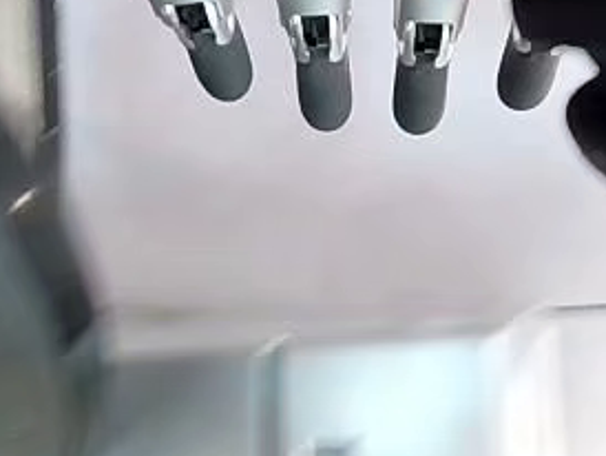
Going by depth from the camera, is pixel column 226, row 401 the nearer one relative to pixel column 74, row 45? (yes/no)
yes
What's the distance to pixel column 184, row 439 from the camera position, in mm? A rough figure will do. Reply in plain English.
It's roughly 433 mm from the lens.
Please compute the straight-line distance between pixel column 361, row 366 and pixel column 226, row 401. I need it in mm. A rough figure will do. Reply in plain English.
approx 86 mm
